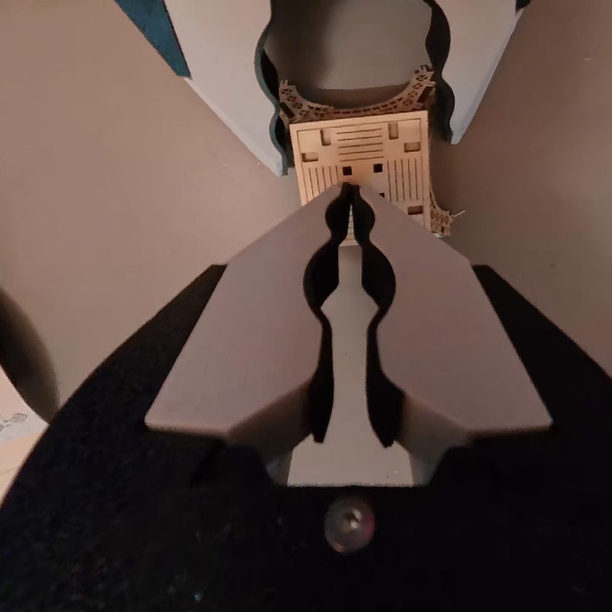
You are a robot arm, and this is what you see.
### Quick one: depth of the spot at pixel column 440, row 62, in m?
Roughly 0.114 m.

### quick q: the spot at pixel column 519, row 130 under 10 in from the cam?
yes

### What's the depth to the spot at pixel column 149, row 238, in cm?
That's 20.6 cm.

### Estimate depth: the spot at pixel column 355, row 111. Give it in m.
Maybe 0.145 m.

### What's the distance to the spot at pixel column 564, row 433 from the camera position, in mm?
Somewhere near 64 mm.

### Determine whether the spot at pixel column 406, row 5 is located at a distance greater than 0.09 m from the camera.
yes

